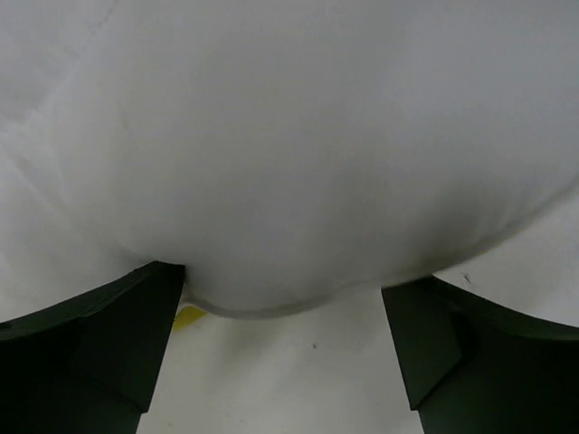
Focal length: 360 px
**Work out how far pixel 347,252 is from the camera's viewpoint. (in m)**
0.150 m

**what's the real distance pixel 270,419 to pixel 522,207
(in m)**
0.185 m

**Where along the depth axis is pixel 534,150, counting from the camera? (in m)**
0.135 m

**Please determine how far apart pixel 347,252 and pixel 66,391 are. (in m)**
0.106 m

**What's the distance to pixel 66,391 from the camera position? (in m)**
0.076 m

**Which is nearest the camera out of pixel 64,119 and pixel 522,207?**
pixel 522,207

